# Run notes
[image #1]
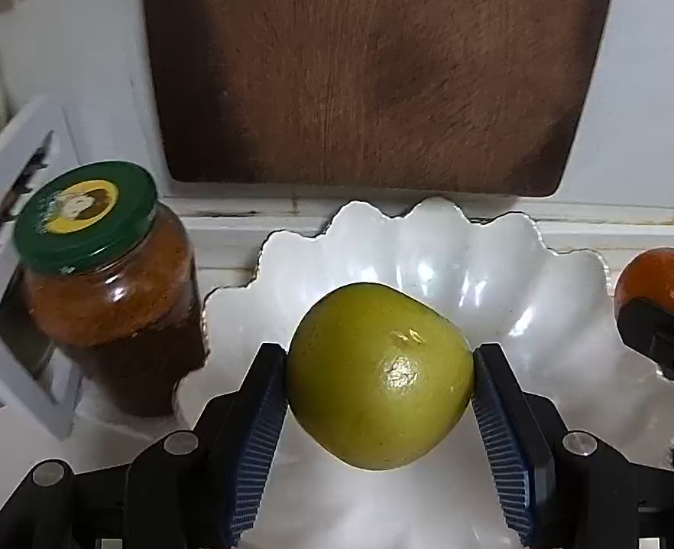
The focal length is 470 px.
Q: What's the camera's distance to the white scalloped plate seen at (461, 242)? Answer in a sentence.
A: The white scalloped plate seen at (461, 242) is at a depth of 13.3 inches.
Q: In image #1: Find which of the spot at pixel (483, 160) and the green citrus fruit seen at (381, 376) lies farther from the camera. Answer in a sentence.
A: Of the spot at pixel (483, 160) and the green citrus fruit seen at (381, 376), the one sitting further away is the spot at pixel (483, 160).
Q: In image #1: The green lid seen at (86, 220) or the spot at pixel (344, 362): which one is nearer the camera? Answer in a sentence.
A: Measured from the camera, the closer of the green lid seen at (86, 220) and the spot at pixel (344, 362) is the spot at pixel (344, 362).
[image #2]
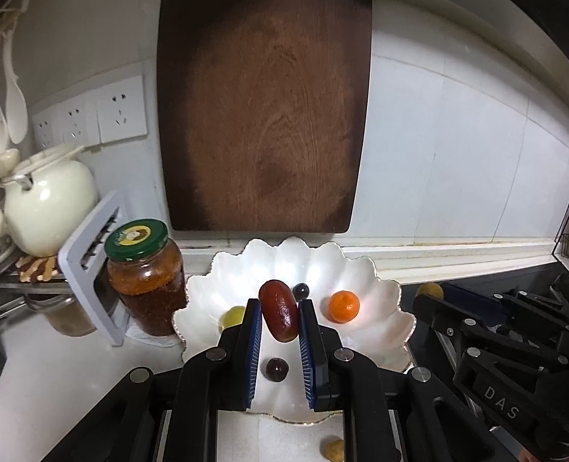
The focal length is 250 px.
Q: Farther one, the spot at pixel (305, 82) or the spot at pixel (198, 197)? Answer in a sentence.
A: Comparing how far the spot at pixel (305, 82) and the spot at pixel (198, 197) are from the camera, the farther is the spot at pixel (198, 197).
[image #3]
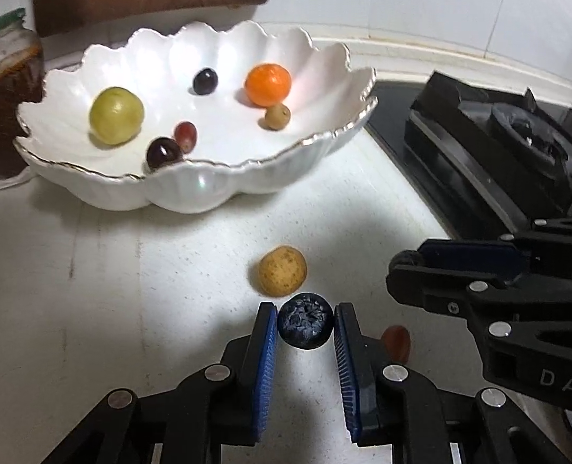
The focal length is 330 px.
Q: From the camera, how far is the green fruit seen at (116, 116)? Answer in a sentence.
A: The green fruit seen at (116, 116) has a depth from the camera of 8.6 inches.
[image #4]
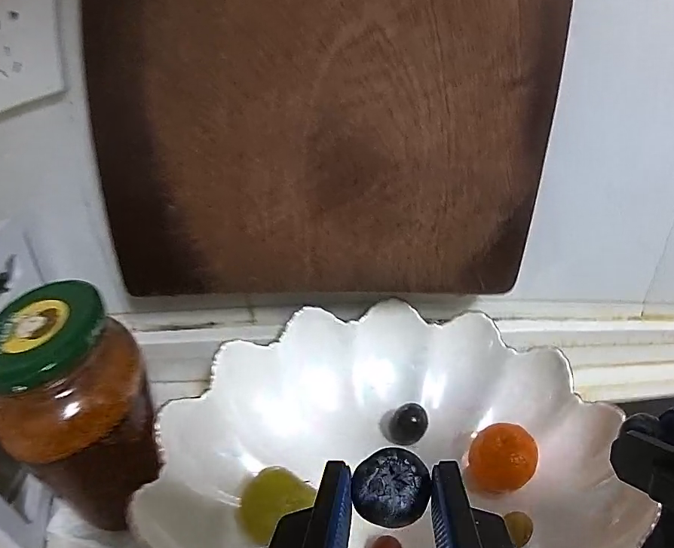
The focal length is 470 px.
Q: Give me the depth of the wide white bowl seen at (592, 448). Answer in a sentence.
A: In this image, the depth of the wide white bowl seen at (592, 448) is roughly 9.6 inches.
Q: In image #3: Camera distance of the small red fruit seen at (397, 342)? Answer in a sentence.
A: The image puts the small red fruit seen at (397, 342) at a depth of 5.9 inches.
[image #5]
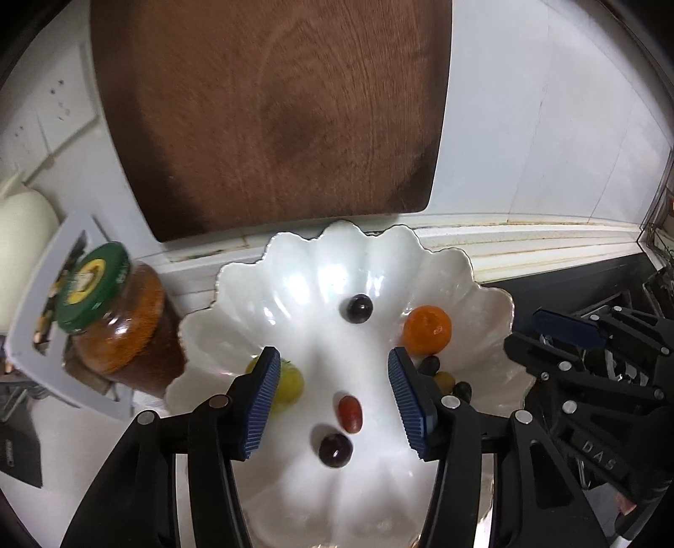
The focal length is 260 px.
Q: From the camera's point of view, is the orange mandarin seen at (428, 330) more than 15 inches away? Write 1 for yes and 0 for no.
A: 0
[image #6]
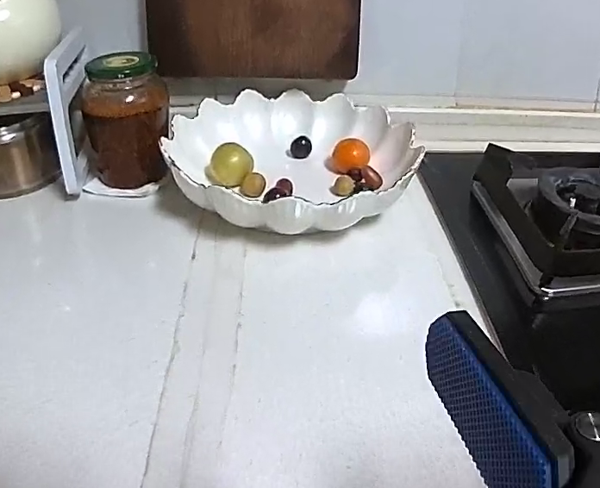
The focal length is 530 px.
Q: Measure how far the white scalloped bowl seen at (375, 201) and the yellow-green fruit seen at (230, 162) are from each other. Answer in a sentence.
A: Taking depth into account, the white scalloped bowl seen at (375, 201) and the yellow-green fruit seen at (230, 162) are 6.8 inches apart.
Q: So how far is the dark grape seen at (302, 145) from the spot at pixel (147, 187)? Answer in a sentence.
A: A straight line from the dark grape seen at (302, 145) to the spot at pixel (147, 187) would be 7.7 inches long.
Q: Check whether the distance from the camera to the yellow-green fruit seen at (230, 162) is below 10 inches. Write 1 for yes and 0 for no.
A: 0
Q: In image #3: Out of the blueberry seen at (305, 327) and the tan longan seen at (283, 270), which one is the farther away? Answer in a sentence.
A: Comparing the blueberry seen at (305, 327) with the tan longan seen at (283, 270), the object at greater depth is the tan longan.
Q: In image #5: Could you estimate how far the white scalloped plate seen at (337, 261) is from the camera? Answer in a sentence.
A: The depth of the white scalloped plate seen at (337, 261) is 10.5 inches.
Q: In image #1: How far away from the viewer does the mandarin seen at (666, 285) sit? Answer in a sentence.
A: The range from the camera to the mandarin seen at (666, 285) is 5.7 inches.
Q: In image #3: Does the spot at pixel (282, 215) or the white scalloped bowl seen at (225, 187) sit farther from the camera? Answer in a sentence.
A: Comparing the white scalloped bowl seen at (225, 187) and the spot at pixel (282, 215), the more distant object is the spot at pixel (282, 215).
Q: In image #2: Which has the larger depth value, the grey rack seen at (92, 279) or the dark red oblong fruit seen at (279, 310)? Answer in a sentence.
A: Of the grey rack seen at (92, 279) and the dark red oblong fruit seen at (279, 310), the camera is farther from the grey rack.
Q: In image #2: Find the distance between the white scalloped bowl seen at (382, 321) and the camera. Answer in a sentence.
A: The white scalloped bowl seen at (382, 321) appears at a camera distance of 12.1 inches.
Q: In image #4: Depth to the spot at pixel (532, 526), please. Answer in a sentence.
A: The depth at the spot at pixel (532, 526) is 8.9 inches.
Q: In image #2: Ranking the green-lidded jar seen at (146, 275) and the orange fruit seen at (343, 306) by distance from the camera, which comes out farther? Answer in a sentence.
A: Of the pair the green-lidded jar seen at (146, 275) and the orange fruit seen at (343, 306), the one farther out is the orange fruit.
